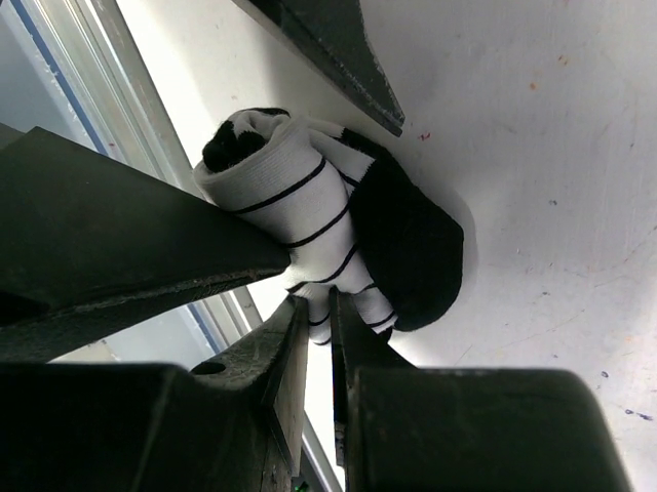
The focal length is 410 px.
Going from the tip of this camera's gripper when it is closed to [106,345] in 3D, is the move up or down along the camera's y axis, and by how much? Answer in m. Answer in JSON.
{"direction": "down", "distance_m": 0.163}

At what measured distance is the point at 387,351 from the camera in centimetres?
8.7

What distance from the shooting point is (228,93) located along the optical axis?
0.479 ft

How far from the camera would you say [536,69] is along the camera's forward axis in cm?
8.3

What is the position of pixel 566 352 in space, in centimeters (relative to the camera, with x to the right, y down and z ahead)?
(6.8, 3.2, 11.9)

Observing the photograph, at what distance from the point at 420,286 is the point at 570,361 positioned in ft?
0.164

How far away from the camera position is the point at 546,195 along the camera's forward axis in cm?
9.7

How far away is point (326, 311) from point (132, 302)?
73mm

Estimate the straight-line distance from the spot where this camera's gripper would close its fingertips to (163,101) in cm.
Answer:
10.9

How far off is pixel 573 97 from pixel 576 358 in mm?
77

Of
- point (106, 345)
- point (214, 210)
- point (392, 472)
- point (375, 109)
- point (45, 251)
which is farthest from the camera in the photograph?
point (106, 345)

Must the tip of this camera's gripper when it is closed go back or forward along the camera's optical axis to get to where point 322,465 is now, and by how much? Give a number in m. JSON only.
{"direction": "forward", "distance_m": 0.180}

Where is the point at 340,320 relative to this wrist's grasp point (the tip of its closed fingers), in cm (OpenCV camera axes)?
(0.6, 0.2, -4.2)

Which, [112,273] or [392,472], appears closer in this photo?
[392,472]

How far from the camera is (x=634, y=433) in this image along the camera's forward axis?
121mm

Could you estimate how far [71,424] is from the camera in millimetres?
31

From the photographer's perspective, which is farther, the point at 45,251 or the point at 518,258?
the point at 518,258

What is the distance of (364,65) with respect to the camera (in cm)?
7.0

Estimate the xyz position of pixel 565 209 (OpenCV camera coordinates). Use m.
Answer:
(0.055, -0.008, 0.096)

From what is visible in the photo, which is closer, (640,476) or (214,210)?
(214,210)

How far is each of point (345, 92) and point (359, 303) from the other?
76 millimetres

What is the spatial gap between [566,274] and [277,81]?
102mm

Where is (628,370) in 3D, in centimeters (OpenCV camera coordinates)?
(8.1, 3.5, 11.0)

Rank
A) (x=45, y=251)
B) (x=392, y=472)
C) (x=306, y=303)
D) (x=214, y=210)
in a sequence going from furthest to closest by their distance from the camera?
(x=306, y=303) > (x=214, y=210) > (x=45, y=251) > (x=392, y=472)

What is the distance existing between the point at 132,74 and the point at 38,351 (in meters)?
0.153

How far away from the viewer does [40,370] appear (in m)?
0.034

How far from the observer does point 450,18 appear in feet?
0.289
